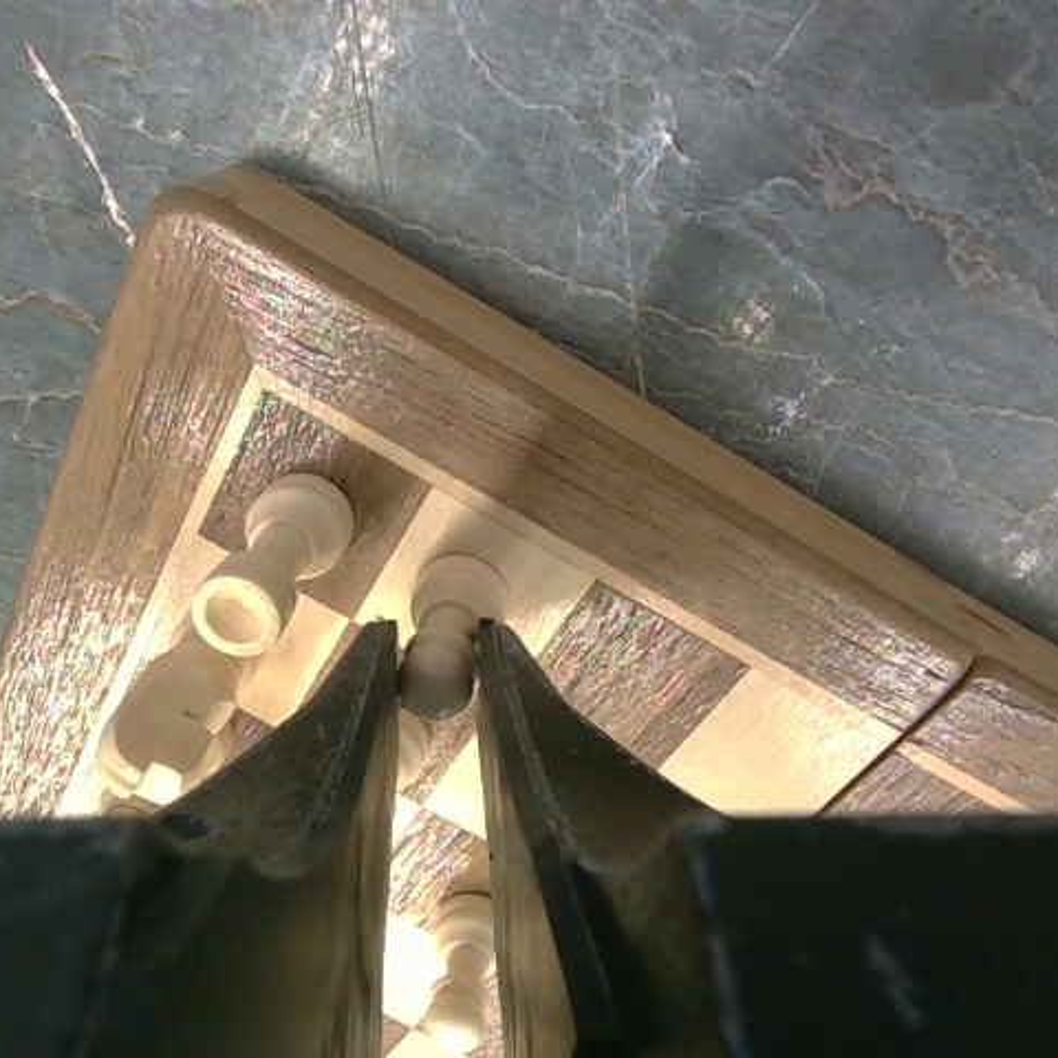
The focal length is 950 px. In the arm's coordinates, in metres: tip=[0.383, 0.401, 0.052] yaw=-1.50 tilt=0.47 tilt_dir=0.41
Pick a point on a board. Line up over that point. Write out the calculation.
Board: at (794, 671)
Going straight down, the gripper lands at: (437, 643)
Offset right in the image ≈ 0.057 m
Offset up in the image ≈ -0.006 m
Image right, in the arm's axes = (cos(yaw), sin(yaw)) = (cos(-1.50), sin(-1.50)) = (0.071, -0.997)
Image up, in the arm's axes = (-sin(yaw), cos(yaw)) = (0.997, 0.071)
Move = offset right × image right + offset up × image up = 0.057 × (0.071, -0.997) + (-0.006) × (0.997, 0.071) = (-0.002, -0.057) m
New position = tip + move = (0.383, 0.401) + (-0.002, -0.057) = (0.381, 0.344) m
Length of the move = √((-0.002)² + (-0.057)²) = 0.057 m
Lined up before moving (within 0.02 m)? 0.057 ≥ 0.02, so no
